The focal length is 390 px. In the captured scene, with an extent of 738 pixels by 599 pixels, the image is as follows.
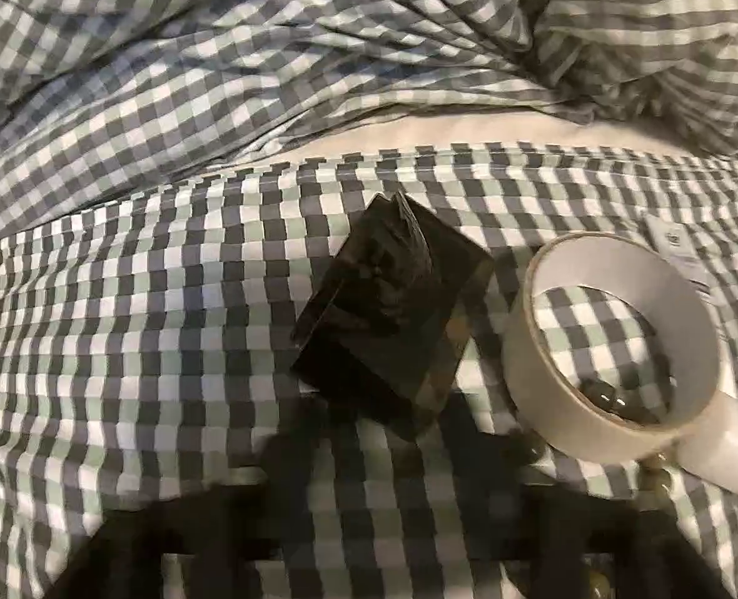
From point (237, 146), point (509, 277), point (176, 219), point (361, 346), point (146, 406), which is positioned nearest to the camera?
point (361, 346)

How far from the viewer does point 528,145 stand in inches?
7.33

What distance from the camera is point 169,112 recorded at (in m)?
0.168

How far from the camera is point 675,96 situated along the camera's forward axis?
0.165 meters

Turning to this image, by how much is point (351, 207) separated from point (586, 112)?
0.653 ft

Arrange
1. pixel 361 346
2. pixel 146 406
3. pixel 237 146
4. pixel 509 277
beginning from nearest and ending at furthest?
pixel 361 346, pixel 146 406, pixel 509 277, pixel 237 146

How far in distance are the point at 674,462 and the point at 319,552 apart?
13.5cm

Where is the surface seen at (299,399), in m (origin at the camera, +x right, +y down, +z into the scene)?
(-0.024, 0.034, 0.128)

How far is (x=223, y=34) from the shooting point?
15.5 centimetres

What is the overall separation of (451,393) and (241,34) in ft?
0.644

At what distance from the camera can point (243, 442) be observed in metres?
0.120

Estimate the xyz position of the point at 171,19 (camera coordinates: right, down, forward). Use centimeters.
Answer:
(-10.3, -14.4, 13.9)

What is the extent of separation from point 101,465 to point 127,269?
0.298 ft

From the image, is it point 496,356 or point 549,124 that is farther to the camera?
point 549,124

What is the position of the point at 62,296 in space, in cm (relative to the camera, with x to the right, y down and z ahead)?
(-15.9, -0.2, 15.2)

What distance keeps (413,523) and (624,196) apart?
192mm

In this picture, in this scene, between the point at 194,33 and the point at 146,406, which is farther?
the point at 194,33

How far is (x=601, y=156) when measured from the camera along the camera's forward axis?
0.600 ft

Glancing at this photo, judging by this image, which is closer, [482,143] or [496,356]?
[496,356]

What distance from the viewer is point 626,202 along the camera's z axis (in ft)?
0.563

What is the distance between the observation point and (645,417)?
0.379 ft

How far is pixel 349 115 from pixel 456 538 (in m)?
0.211

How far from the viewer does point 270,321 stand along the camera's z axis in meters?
0.143
